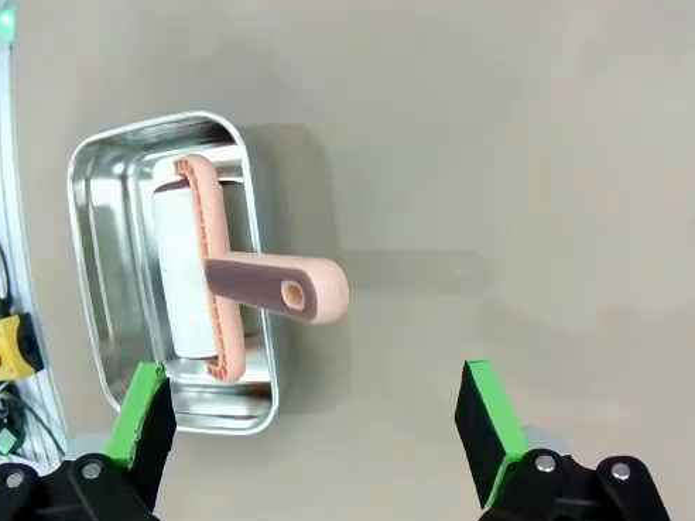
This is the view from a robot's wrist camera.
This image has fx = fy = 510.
Which of the pan at pixel x=115, y=180 or the table at pixel x=551, y=109 is the shorter distance from the camera?
Answer: the table
Judging by depth only, is the roller handle at pixel x=284, y=285 nearer to the viewer than pixel x=441, y=398?
Answer: yes
Give me the depth of pixel x=68, y=367. (in mm)
Answer: about 377 mm
